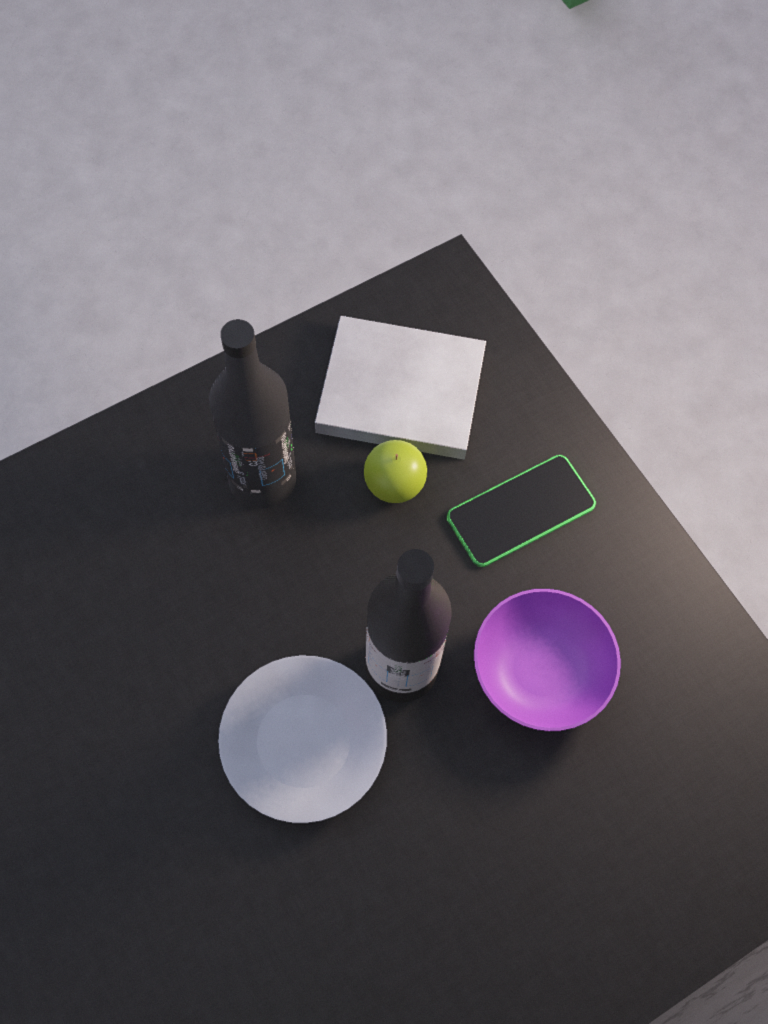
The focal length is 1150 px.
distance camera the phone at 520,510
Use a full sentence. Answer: The camera is separated from the phone at 520,510 by 127.5 cm.
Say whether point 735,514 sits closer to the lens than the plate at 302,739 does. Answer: no
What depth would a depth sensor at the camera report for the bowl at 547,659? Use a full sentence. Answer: The distance from the camera to the bowl at 547,659 is 121.2 cm.
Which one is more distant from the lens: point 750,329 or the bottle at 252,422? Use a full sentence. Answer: Depth comparison of point 750,329 and the bottle at 252,422: the farther is point 750,329.
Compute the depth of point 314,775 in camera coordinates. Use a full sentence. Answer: The z-distance from the camera to point 314,775 is 115.9 cm.
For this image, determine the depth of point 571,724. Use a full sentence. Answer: The depth of point 571,724 is 115.0 cm.
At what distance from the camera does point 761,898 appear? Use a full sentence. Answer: Looking through the camera, point 761,898 is about 112.6 cm away.
